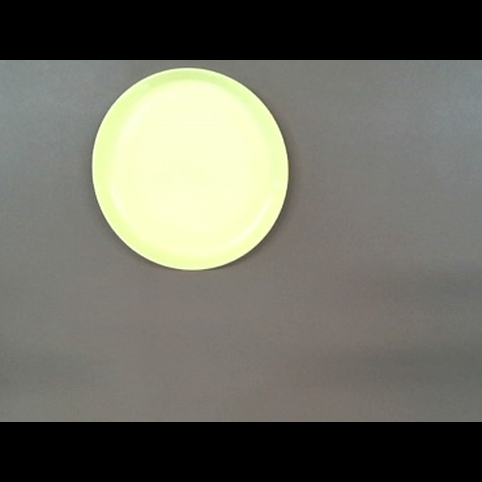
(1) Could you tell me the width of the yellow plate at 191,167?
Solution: Probably around 7.3 inches.
